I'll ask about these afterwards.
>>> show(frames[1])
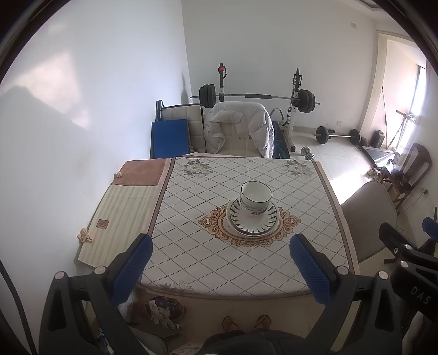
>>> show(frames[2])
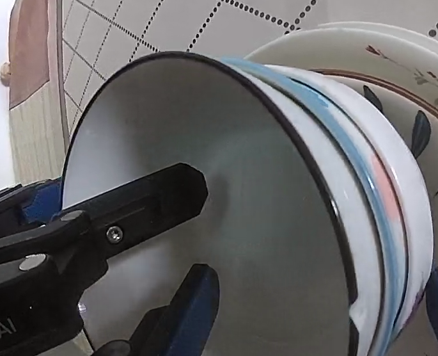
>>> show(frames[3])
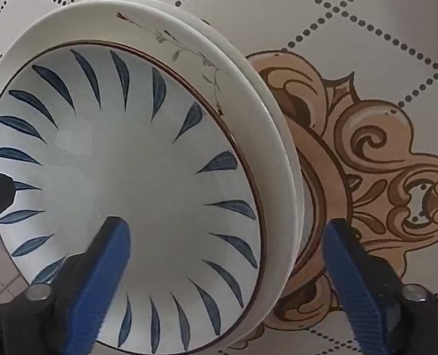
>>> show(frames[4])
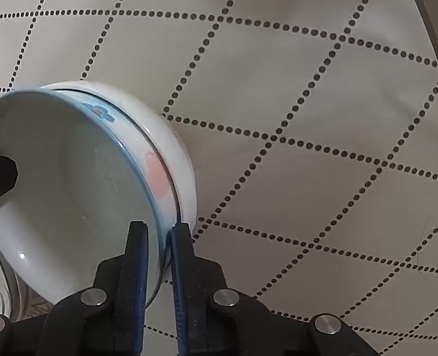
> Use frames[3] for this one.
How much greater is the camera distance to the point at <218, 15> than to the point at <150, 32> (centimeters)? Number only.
3
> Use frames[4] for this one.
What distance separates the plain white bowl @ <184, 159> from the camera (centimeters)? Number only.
14
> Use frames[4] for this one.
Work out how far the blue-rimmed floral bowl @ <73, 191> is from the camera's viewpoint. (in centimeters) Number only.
17
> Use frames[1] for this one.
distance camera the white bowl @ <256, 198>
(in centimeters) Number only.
57
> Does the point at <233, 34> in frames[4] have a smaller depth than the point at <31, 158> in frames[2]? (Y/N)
Y
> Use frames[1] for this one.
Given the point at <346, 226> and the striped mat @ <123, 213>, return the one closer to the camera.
point at <346, 226>
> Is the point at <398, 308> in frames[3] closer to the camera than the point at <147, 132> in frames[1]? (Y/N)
Y
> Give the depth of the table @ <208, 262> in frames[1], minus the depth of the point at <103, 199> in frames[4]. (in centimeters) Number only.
37
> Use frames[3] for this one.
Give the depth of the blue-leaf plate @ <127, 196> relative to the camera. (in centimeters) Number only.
19
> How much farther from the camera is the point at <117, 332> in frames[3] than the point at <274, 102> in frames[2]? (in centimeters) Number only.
12
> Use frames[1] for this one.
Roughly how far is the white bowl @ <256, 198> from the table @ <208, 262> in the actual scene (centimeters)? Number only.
28
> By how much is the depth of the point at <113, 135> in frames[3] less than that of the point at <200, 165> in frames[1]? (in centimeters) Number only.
71
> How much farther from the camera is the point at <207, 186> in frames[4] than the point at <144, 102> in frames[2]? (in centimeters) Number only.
7
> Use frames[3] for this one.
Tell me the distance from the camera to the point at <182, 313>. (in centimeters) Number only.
19
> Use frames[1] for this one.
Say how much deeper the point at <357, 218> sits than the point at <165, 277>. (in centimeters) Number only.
18
